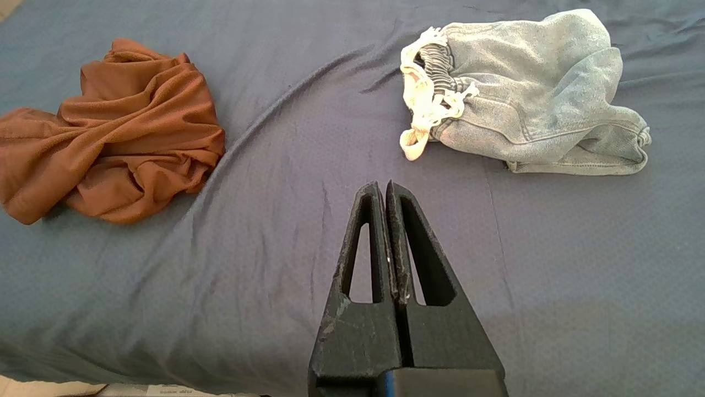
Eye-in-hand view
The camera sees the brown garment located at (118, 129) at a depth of 0.382 m.
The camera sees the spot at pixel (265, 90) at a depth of 0.507 m.
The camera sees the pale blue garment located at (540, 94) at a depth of 0.355 m.
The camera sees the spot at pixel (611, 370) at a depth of 0.283 m.
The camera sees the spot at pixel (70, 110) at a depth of 0.428 m.
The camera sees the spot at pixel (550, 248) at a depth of 0.339 m.
